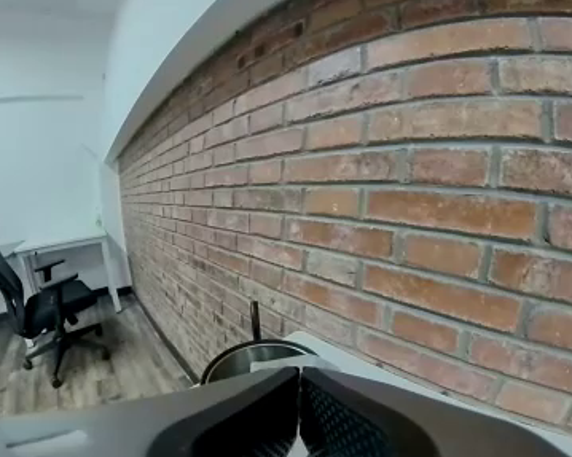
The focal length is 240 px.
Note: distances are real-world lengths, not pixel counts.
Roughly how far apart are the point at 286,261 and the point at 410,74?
1.299 feet

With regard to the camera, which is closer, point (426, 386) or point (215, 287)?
point (426, 386)

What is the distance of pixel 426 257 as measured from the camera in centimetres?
29.2

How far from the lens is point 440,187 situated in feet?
0.892

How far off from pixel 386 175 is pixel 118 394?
162.7 centimetres

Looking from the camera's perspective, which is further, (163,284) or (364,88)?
(163,284)

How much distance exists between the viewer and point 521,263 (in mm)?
204

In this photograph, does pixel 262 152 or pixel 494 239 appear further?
pixel 262 152

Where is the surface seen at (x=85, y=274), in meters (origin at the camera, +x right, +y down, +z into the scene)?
(-1.996, 0.404, 1.990)

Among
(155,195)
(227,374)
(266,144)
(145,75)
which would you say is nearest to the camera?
(227,374)

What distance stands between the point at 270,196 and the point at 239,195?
0.117 m

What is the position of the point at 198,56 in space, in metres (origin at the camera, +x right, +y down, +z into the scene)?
(-0.246, -0.481, 0.589)

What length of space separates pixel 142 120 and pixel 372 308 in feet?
4.337

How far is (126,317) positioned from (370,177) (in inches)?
91.42

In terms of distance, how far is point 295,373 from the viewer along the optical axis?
9.4cm

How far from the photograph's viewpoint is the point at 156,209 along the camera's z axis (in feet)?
3.867

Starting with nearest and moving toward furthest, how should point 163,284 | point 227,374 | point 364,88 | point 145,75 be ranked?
point 227,374 < point 364,88 < point 145,75 < point 163,284

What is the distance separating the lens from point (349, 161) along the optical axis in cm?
36.8

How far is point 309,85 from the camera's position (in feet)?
1.346

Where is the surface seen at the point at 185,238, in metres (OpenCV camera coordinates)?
(-0.393, 0.032, 0.910)

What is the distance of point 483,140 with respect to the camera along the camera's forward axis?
228 mm

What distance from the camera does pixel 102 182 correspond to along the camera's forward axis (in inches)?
84.45

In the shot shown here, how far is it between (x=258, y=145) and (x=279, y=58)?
0.192 m
